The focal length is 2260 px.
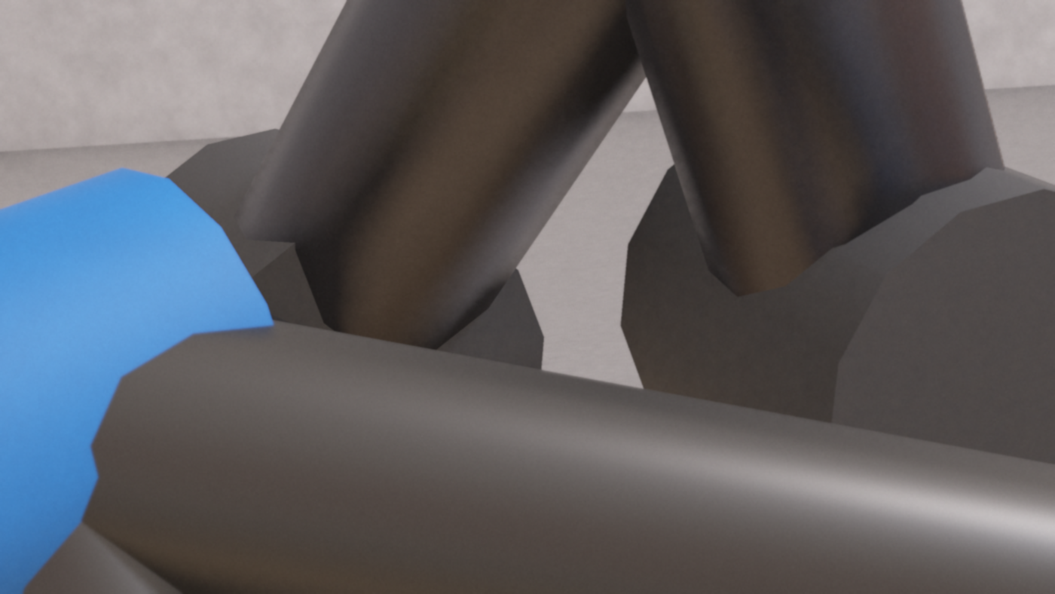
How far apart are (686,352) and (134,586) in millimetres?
223

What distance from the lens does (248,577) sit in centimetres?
36.1

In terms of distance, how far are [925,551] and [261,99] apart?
13.877 feet

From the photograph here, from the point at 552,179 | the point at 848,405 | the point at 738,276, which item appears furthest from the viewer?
the point at 552,179

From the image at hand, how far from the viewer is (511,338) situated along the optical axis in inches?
24.75

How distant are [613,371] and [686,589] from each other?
2767 millimetres

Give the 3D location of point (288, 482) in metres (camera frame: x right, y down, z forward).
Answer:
(-0.038, 0.029, 0.356)

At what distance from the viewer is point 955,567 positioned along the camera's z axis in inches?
14.03

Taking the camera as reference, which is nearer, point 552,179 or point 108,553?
point 108,553

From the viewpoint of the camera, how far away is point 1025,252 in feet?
1.650

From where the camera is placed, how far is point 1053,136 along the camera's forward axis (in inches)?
150.58

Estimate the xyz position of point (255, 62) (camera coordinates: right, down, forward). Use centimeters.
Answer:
(-54.2, -46.6, 449.5)

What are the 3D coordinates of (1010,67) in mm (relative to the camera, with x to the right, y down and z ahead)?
(880, -418, 4118)

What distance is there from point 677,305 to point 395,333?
8.7 centimetres

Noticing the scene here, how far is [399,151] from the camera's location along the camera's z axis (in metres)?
0.559

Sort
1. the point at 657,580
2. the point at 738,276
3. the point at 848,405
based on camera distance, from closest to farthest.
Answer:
the point at 657,580 < the point at 848,405 < the point at 738,276

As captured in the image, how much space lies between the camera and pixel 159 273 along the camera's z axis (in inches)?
14.61

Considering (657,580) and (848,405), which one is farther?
(848,405)

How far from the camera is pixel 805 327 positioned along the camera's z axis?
1.660 ft

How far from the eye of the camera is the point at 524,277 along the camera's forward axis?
353.5 centimetres

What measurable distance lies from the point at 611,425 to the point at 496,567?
3.0 cm

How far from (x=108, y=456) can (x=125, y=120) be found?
14.248 feet
